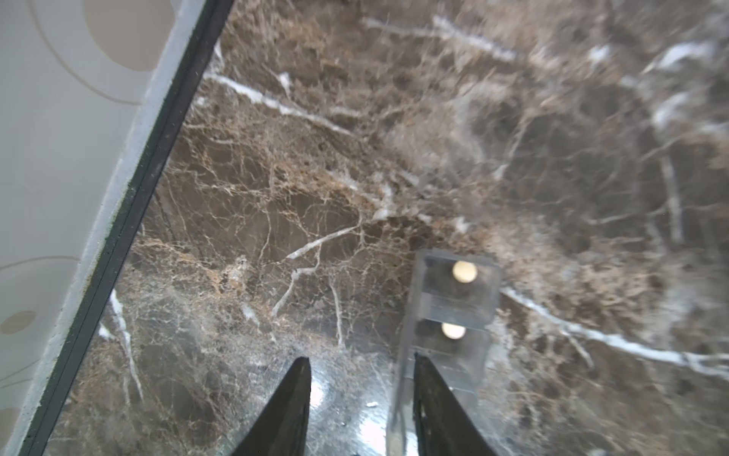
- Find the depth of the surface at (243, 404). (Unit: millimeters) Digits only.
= 157
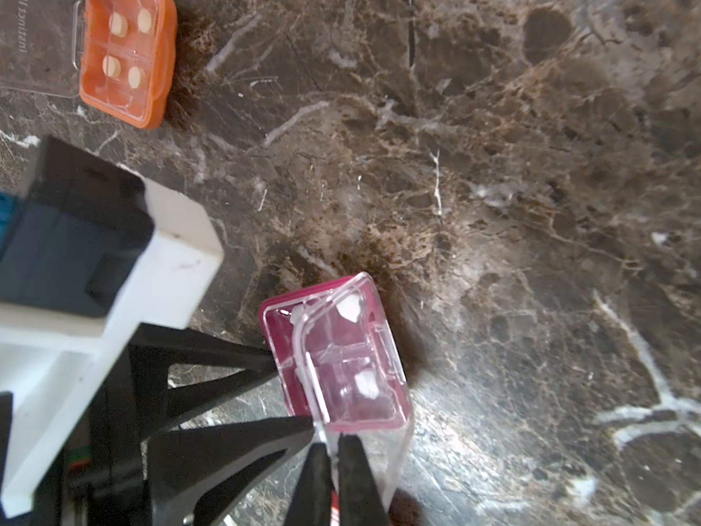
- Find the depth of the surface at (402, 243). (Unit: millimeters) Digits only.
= 165
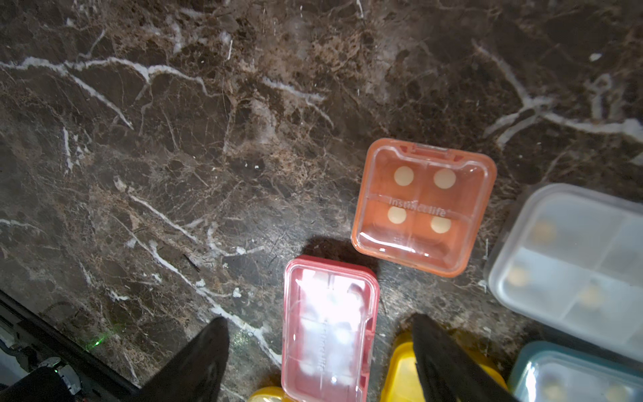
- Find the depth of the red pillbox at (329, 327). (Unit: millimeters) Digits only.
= 162
